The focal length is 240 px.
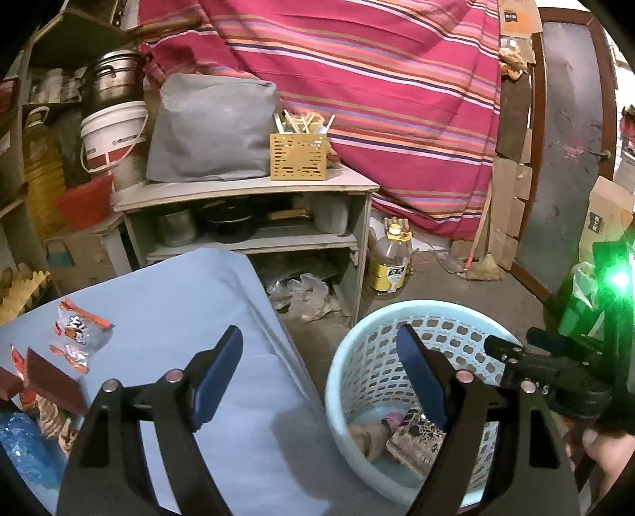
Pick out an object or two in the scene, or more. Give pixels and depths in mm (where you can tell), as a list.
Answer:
- blue-covered table (166, 318): 272 mm
- blue crumpled bag (20, 448)
- patterned snack bag (417, 436)
- beige wad (367, 436): 294 mm
- oil bottle (390, 261): 1005 mm
- yellow box (298, 156): 608 mm

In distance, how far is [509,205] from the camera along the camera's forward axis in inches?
46.17

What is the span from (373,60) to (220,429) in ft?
3.902

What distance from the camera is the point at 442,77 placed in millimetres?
795

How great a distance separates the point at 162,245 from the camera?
721mm

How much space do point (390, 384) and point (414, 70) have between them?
1189mm

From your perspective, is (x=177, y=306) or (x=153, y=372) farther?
(x=177, y=306)

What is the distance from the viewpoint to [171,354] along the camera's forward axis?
0.226m

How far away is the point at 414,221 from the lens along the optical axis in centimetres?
120.6

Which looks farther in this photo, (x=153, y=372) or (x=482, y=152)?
(x=482, y=152)

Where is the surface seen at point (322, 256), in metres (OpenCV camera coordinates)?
(0.023, -0.020, 1.057)

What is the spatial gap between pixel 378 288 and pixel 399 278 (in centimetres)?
10.7

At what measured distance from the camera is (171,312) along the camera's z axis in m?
0.283

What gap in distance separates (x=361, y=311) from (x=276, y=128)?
774 millimetres

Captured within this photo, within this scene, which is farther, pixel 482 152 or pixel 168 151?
pixel 482 152

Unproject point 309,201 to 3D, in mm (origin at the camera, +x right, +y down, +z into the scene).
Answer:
(-28, -199, 807)

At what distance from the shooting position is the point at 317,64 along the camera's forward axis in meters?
0.715

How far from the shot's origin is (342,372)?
204mm
